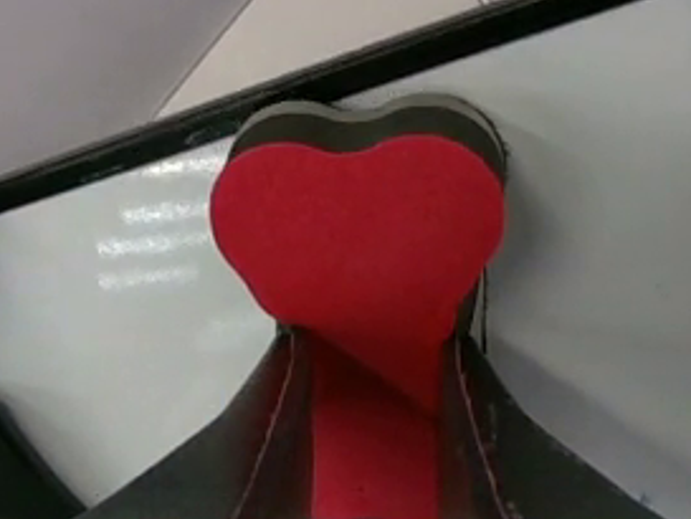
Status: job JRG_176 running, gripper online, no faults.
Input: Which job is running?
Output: Job JRG_176
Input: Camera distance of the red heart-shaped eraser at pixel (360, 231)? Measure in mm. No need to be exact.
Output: 131mm
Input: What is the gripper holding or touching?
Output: Eraser
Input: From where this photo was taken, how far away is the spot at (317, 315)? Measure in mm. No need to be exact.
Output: 141mm
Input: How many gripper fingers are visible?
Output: Two gripper fingers are visible.
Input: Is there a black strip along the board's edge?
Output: Yes, a black strip runs along the board's edge.
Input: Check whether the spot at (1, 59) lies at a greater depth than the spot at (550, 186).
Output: Yes
